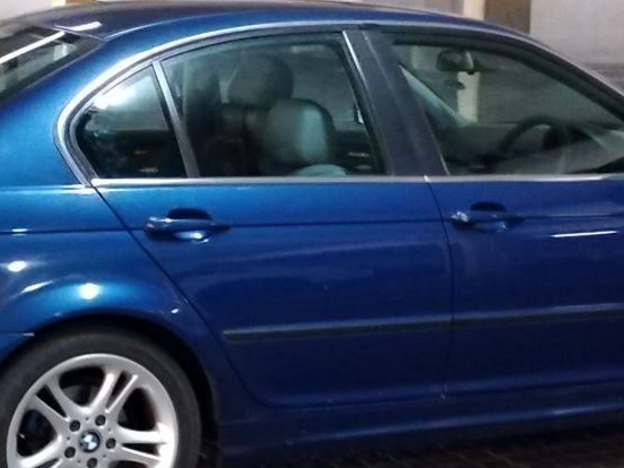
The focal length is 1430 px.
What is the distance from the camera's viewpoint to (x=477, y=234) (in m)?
4.46

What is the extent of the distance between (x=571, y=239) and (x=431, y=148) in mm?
550

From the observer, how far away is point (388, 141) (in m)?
4.44

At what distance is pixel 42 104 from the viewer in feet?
13.3

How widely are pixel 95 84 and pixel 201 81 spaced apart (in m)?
0.35

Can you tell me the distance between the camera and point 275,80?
14.6ft

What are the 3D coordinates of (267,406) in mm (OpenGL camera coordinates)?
(-133, -514, -4268)

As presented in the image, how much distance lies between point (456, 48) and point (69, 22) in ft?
4.10

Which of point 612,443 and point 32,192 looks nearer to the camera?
point 32,192

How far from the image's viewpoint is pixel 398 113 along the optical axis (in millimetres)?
4470

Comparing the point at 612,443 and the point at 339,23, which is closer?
the point at 339,23

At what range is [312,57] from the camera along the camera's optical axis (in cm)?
446

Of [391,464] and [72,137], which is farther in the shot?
[391,464]

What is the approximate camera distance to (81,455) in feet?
13.4

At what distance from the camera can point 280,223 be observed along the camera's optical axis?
13.8ft

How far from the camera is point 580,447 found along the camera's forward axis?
17.4 ft

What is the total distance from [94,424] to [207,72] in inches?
43.3

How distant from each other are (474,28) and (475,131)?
1.10 ft

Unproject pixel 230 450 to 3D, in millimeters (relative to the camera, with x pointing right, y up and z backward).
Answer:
(-245, -648, -4280)

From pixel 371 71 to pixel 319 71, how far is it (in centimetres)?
16

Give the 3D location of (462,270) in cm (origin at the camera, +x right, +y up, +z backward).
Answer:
(47, -11, -443)
